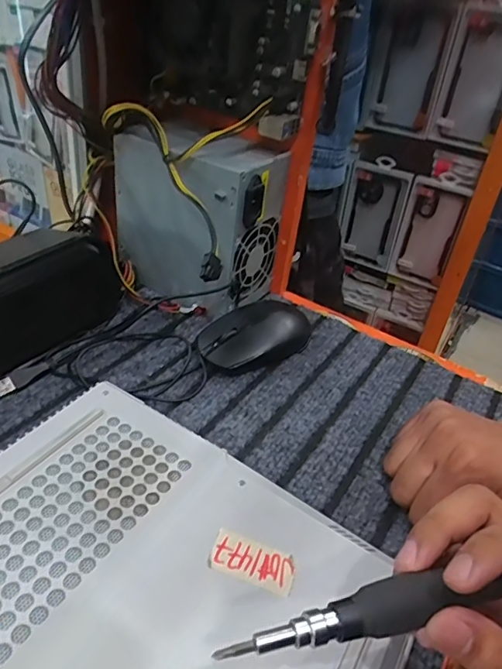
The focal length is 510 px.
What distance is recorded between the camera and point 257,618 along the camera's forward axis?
0.251 metres

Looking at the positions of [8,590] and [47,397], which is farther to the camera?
[47,397]

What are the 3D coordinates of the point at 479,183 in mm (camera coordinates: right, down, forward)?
(368, -242, 813)

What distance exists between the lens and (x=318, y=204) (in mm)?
748

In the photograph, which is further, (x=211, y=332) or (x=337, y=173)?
(x=337, y=173)

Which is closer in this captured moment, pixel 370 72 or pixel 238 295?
pixel 238 295

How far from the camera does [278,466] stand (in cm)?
36.1

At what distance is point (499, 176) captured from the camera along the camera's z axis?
2.617 ft

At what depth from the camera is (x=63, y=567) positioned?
259 millimetres

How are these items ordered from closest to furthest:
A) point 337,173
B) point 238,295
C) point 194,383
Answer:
point 194,383 → point 238,295 → point 337,173

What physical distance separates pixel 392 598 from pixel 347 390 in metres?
0.232

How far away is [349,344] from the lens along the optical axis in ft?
1.608

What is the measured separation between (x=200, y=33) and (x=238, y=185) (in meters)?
0.120

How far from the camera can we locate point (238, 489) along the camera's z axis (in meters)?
0.311

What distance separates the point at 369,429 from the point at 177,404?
0.499ft

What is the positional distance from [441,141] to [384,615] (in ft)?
2.510

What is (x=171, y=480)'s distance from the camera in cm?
31.0

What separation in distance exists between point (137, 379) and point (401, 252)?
0.678 meters

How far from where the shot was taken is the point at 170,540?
0.278 metres

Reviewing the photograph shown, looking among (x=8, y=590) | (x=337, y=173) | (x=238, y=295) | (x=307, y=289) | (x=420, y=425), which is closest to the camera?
(x=8, y=590)

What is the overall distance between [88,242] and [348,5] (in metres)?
0.279

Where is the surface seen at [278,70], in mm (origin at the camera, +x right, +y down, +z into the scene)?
(23, -218, 417)

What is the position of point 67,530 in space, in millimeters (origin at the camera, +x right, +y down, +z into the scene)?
(-100, 106, 275)
